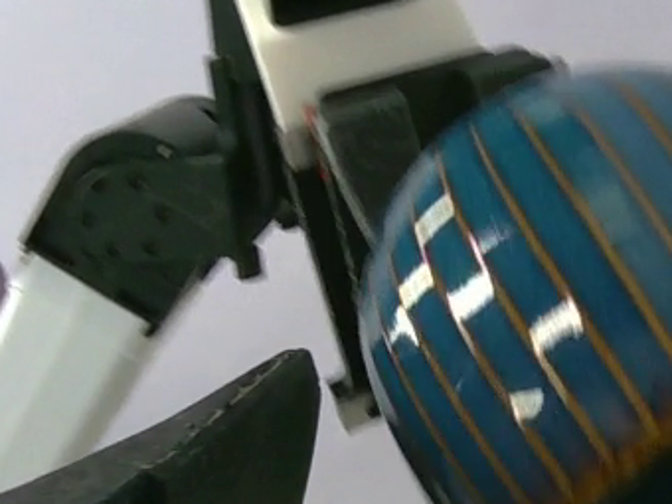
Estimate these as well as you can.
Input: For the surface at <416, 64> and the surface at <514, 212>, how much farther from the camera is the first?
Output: 111 millimeters.
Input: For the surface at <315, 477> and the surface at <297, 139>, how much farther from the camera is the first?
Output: 541 millimeters.
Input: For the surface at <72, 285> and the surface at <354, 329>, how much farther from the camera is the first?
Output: 90 millimeters.
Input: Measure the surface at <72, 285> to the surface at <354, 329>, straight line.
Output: 132 millimeters.
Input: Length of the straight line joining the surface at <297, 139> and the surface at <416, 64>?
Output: 36 millimeters.
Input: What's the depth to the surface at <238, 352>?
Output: 738 millimeters.
